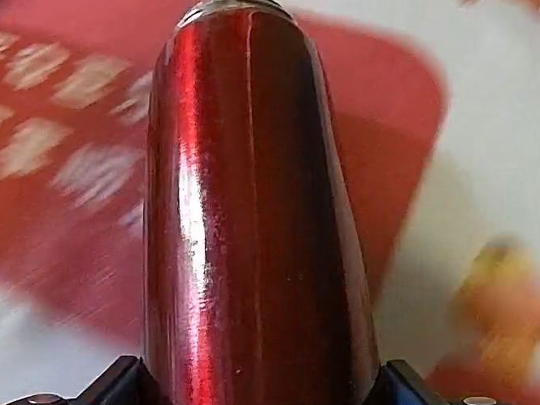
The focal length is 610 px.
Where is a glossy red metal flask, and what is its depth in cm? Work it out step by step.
Position in the image: (255, 232)
Opposite edges: (144, 268), (363, 265)
Span in pixels = √((363 - 144)² + (268 - 265)²) = 219 px
True span ≈ 4.7 cm
Distance from the camera = focal length · true span / span in pixels = 610 · 4.7 / 219 = 13.1 cm
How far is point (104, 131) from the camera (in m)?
0.24
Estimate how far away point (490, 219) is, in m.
0.21
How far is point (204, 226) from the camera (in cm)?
12.3
